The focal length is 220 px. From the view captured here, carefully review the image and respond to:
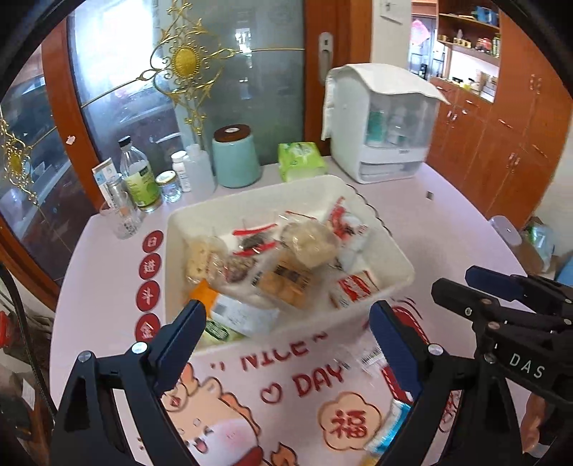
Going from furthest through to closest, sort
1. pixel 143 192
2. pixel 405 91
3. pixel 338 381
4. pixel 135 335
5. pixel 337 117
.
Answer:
1. pixel 337 117
2. pixel 143 192
3. pixel 405 91
4. pixel 135 335
5. pixel 338 381

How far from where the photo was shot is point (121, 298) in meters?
0.325

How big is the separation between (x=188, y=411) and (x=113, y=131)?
63.2 cm

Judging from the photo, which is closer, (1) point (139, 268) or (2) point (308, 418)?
(2) point (308, 418)

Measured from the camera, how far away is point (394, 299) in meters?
0.321

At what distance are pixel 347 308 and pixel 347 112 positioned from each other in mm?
425

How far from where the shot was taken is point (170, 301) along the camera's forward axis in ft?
0.804

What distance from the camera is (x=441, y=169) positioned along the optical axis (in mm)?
1641

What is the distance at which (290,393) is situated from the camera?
237mm

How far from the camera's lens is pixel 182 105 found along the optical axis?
0.424 m

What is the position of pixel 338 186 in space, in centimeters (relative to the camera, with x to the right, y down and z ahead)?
(9.9, -10.5, 39.3)

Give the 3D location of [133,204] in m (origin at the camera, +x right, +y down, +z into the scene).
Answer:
(-0.371, -0.095, 0.440)

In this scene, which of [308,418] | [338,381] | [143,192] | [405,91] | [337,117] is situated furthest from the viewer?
[337,117]

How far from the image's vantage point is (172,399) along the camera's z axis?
22.2cm

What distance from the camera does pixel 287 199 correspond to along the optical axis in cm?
40.2

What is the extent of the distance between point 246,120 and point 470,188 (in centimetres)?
190.5

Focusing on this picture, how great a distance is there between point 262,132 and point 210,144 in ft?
0.487

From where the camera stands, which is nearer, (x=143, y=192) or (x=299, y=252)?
(x=299, y=252)

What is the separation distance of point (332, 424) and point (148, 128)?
27.70 inches

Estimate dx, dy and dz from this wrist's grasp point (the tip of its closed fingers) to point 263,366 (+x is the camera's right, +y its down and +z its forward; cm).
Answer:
(-2.9, 13.2, 13.2)

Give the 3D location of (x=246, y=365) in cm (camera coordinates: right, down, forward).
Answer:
(-5.3, 16.6, 26.5)

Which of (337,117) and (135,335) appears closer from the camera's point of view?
(135,335)

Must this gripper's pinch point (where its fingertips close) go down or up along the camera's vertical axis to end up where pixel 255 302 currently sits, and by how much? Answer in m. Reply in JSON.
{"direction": "down", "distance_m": 0.047}

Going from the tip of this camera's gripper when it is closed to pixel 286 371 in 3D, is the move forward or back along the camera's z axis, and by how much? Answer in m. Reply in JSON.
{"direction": "forward", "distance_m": 0.128}

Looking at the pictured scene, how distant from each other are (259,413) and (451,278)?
0.406 meters

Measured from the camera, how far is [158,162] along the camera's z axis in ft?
1.642

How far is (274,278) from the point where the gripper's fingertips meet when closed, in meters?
0.174
